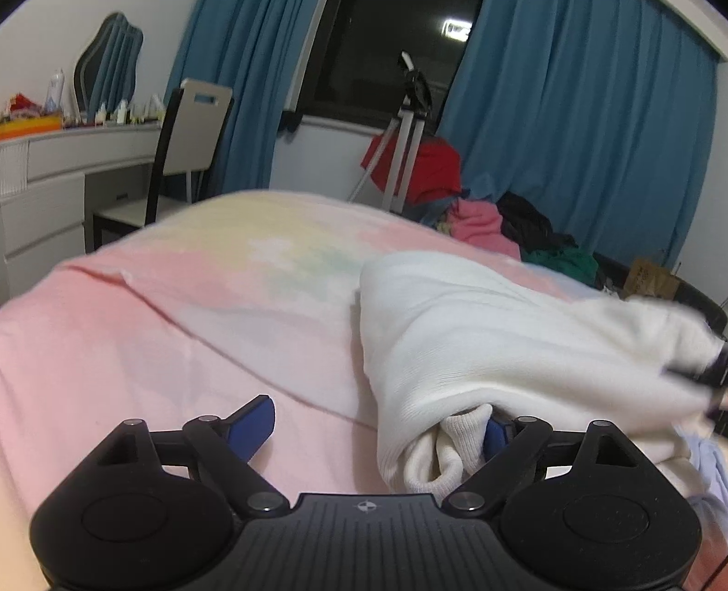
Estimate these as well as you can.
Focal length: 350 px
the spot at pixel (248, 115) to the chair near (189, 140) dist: 1.9 ft.
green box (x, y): Green box not visible.
